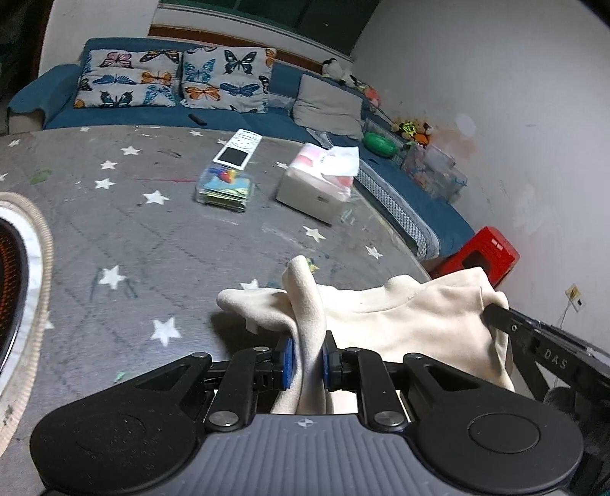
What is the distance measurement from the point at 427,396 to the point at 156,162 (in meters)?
0.38

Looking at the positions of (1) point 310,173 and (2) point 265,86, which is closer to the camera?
(1) point 310,173

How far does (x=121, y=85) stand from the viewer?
1032 mm

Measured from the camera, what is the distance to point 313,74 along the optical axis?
5.953ft

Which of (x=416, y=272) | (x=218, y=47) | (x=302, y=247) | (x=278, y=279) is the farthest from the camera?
(x=218, y=47)

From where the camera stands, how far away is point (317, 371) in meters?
0.13

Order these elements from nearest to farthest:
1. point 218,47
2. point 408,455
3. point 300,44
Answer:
point 408,455 < point 218,47 < point 300,44

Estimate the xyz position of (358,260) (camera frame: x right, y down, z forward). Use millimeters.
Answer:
(63, -9, 344)

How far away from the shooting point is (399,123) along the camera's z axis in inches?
82.58

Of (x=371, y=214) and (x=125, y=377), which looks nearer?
(x=125, y=377)

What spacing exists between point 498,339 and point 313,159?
304 millimetres

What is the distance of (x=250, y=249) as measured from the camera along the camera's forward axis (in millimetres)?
280

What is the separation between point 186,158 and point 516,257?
1.72m

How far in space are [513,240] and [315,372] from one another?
6.433ft

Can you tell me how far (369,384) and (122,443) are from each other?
68 millimetres

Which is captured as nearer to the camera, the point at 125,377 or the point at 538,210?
the point at 125,377

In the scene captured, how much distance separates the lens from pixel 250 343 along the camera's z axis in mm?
209

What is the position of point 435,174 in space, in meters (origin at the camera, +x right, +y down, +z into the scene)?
(0.876, -0.638, 1.709)

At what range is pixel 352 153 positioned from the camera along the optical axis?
390 mm

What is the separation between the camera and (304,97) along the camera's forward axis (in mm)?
1809

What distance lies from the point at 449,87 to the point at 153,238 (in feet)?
7.83

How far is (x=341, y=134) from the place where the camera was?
193.8 centimetres

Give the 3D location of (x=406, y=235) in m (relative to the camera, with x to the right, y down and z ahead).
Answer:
(0.503, -0.164, 1.371)
